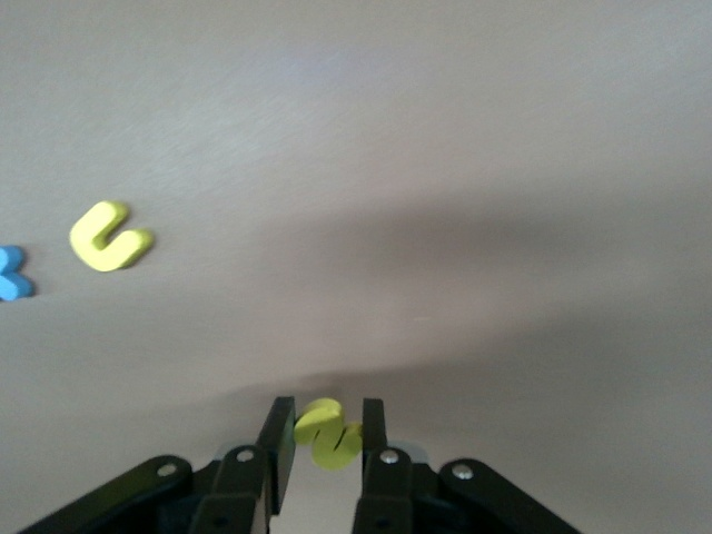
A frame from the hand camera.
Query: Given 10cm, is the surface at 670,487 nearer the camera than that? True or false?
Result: False
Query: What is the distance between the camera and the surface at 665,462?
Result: Approximately 18.9cm.
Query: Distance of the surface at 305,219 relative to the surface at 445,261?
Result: They're about 5.9cm apart.
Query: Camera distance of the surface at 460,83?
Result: The camera is 16.2cm from the surface at 460,83.
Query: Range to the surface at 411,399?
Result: Approximately 18.6cm.
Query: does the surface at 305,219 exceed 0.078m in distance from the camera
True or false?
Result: True
